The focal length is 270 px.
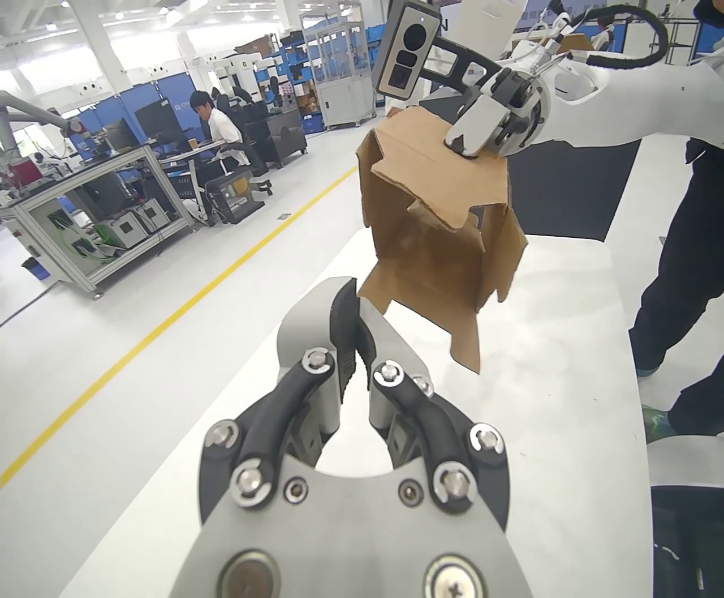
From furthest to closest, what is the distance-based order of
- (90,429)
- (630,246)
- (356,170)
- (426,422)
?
1. (356,170)
2. (630,246)
3. (90,429)
4. (426,422)

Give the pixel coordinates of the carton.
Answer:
(435, 225)

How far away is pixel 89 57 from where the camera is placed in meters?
4.62

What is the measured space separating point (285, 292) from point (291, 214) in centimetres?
124.4

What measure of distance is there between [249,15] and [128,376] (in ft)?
25.25

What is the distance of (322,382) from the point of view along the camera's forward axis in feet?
0.28

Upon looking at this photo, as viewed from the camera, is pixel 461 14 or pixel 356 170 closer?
pixel 461 14

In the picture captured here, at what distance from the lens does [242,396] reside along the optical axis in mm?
464

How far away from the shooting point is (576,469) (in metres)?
0.29

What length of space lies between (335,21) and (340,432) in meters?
7.33

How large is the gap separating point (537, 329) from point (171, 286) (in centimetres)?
249.3

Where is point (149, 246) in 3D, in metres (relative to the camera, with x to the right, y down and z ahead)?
(-1.967, -0.543, 2.526)

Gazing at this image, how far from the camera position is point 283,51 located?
18.599 ft

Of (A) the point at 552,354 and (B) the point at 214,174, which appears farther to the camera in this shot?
(B) the point at 214,174

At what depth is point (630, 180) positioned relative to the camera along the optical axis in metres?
1.95

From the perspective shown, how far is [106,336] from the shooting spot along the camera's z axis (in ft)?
6.10

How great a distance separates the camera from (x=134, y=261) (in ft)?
8.88

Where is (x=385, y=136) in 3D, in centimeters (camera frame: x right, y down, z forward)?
(1.8, -9.3, 15.0)
